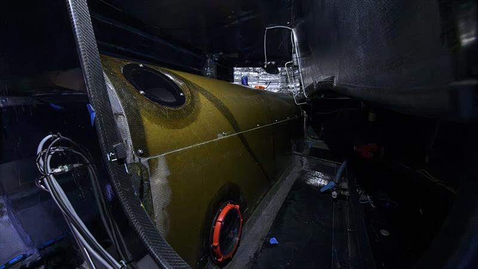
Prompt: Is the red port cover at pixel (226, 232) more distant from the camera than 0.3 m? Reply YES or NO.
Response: YES

